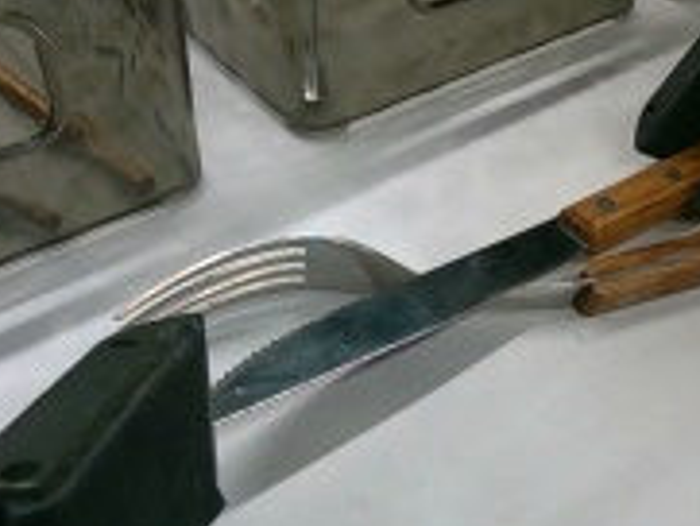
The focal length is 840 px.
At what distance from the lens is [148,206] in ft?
0.738

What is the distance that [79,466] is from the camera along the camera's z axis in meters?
0.070

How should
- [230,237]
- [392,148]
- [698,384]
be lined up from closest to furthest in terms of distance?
[698,384]
[230,237]
[392,148]

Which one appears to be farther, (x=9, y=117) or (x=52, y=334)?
(x=9, y=117)

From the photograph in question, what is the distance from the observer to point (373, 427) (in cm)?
17.7

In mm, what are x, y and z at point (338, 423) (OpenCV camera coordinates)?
(-2, 34, 177)

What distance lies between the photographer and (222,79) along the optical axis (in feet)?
0.879

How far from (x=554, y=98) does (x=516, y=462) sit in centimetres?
13.9

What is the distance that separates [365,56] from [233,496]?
12.8 cm

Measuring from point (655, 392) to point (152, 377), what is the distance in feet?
0.439

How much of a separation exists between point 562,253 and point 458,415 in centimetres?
4.8

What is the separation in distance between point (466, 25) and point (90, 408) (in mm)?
203

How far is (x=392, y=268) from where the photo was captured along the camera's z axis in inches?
7.71

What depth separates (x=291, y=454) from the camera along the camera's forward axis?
172 mm

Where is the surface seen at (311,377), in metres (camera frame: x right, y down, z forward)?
(-0.007, 0.022, 0.166)

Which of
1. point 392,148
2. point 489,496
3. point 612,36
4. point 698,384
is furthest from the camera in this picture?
point 612,36

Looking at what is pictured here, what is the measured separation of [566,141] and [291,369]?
0.128 m

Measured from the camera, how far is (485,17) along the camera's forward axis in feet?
0.843

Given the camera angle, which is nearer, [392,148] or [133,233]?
[133,233]

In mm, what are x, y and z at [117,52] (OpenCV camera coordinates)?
(-50, -46, 192)

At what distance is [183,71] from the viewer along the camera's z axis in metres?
0.206

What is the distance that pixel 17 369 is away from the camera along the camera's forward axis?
0.615 feet

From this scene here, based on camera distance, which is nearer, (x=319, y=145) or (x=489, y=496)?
(x=489, y=496)
